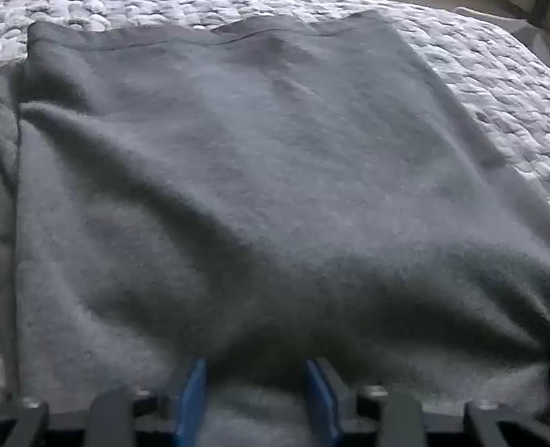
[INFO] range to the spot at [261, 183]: 22 cm
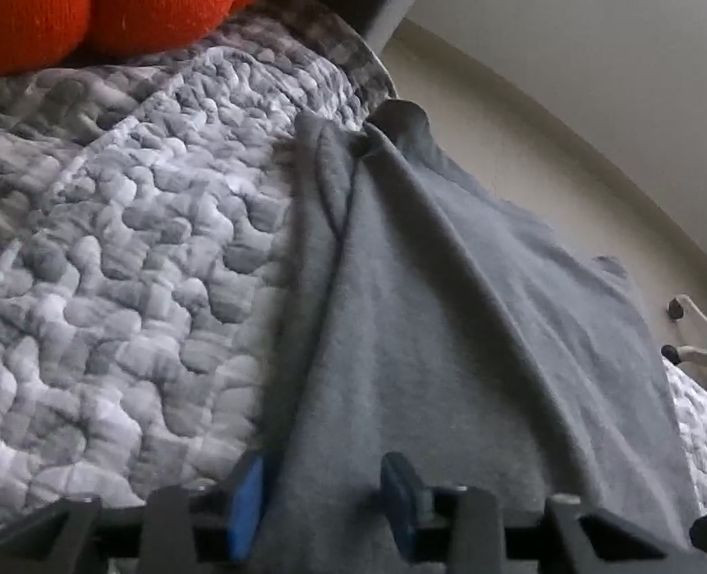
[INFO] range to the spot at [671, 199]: 196 cm
